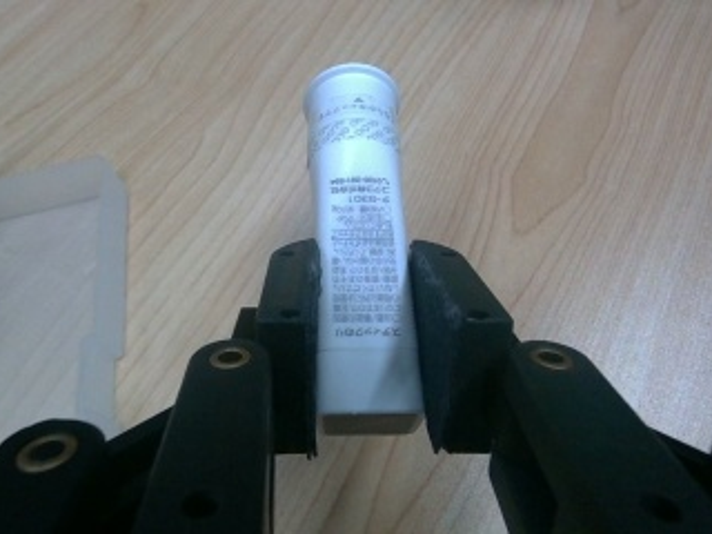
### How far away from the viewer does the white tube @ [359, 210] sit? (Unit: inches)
Approx. 4.2 in

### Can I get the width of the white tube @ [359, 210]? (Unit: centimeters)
Approx. 1.9 cm

